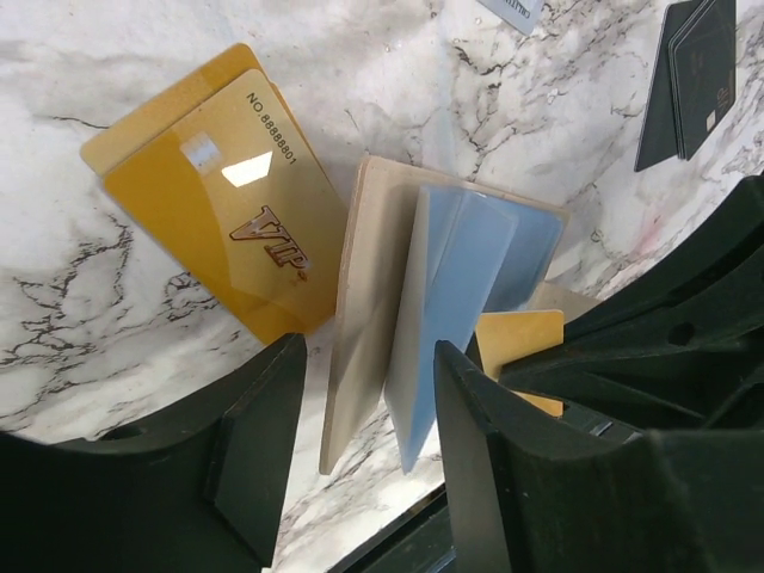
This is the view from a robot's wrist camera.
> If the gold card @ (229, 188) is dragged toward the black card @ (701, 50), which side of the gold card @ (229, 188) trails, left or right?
Left
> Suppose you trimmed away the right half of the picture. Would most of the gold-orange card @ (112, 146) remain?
Yes
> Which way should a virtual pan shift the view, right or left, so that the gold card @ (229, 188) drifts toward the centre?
Left
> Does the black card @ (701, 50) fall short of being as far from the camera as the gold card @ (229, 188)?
No
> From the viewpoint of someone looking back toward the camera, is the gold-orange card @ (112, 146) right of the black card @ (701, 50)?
Yes
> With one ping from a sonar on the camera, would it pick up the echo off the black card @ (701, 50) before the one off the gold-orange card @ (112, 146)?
No
